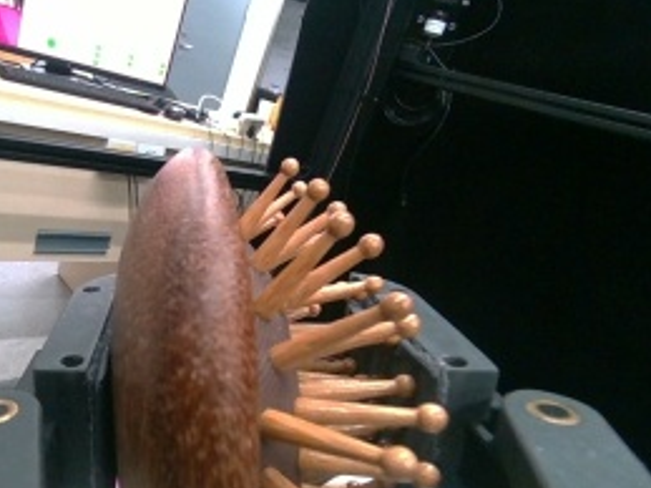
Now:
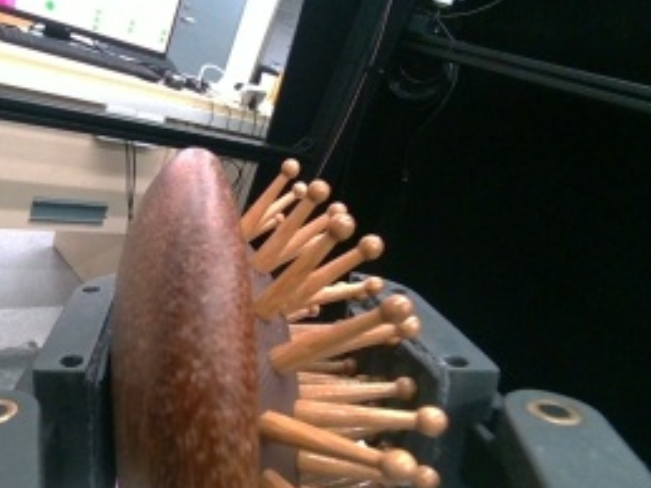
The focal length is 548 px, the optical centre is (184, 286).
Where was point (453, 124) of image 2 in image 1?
[449, 149]
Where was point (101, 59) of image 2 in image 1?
[102, 93]
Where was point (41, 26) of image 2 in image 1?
[43, 63]
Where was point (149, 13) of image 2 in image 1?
[147, 48]
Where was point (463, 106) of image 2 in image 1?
[458, 132]
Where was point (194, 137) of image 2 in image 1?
hidden
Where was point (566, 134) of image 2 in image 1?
[560, 158]
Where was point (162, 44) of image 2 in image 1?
[161, 76]
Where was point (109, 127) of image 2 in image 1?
[110, 161]
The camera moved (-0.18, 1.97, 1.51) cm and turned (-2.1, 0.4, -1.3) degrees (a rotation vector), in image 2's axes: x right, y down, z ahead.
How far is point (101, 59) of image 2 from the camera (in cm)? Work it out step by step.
In image 1: (102, 93)
Lens distortion: small
Corrected for the turn = (102, 93) rotated by (2.1, -0.4, 1.3) degrees = (102, 68)
Shift in y = 68 - 59 = 9 px, too small to triangulate
Depth by eye ≈ 141.5 cm
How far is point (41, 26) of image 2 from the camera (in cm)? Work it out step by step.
In image 1: (43, 63)
Lens distortion: small
Corrected for the turn = (43, 63) rotated by (2.1, -0.4, 1.3) degrees = (42, 36)
Shift in y = 36 - 26 = 10 px
Pixels from centre = 36 - 286 = -250 px
Depth = (focal length · move down - pixels from centre · move ahead) / shift = (548 · 1.97 - (-250) · 1.51) / 10 = (1079.56 - (-377.5)) / 10 = 1457.06 / 10 = 145.7 cm
